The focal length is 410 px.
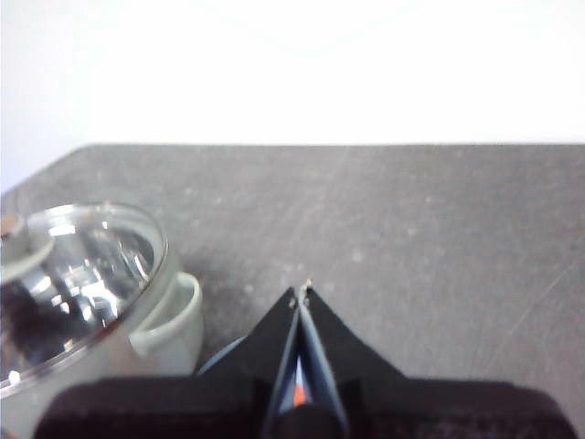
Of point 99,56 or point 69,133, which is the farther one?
point 69,133

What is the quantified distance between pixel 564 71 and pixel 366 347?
721 millimetres

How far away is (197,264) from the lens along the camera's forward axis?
0.57m

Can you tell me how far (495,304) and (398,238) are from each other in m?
0.15

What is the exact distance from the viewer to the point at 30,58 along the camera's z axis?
935 mm

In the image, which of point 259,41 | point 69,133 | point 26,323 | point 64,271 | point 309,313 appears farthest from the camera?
point 69,133

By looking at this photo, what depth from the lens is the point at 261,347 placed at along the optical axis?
0.09m

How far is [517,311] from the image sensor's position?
0.42m

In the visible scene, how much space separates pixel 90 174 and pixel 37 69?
30.1 cm

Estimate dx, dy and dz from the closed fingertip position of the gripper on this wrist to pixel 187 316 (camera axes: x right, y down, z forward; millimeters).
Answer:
(-88, 52, 190)

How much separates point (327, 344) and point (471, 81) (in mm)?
707

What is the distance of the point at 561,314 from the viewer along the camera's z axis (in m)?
0.41

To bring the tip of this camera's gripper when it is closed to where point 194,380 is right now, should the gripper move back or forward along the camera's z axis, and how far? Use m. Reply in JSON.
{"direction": "back", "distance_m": 0.076}

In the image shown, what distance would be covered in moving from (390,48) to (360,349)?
0.70 meters

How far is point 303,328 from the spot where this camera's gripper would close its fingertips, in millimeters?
26

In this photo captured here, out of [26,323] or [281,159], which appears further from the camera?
[281,159]

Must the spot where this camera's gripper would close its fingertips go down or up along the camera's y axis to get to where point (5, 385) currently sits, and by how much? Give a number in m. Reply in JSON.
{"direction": "down", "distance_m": 0.083}

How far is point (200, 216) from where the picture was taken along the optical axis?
67.2 cm

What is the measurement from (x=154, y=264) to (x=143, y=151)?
66.1 centimetres

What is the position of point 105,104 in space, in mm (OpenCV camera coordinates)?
(-447, -261, 953)

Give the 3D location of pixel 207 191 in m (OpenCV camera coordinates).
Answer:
(-0.165, -0.048, 0.737)

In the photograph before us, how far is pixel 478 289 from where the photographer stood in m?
0.46

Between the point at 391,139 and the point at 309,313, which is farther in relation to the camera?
the point at 391,139

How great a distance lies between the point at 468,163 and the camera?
0.69 metres

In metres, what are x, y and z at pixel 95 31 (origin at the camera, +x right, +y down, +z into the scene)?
(-0.420, -0.384, 0.851)

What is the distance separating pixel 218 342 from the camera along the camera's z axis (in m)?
0.45

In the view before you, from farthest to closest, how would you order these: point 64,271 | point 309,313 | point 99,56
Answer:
1. point 99,56
2. point 64,271
3. point 309,313
